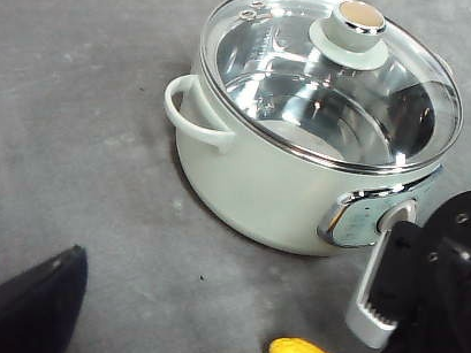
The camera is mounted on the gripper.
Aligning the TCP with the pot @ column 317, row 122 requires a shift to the right.
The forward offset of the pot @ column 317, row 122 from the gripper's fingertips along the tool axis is 42.3 centimetres.
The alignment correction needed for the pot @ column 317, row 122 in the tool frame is 5.8 centimetres right and 9.2 centimetres down.
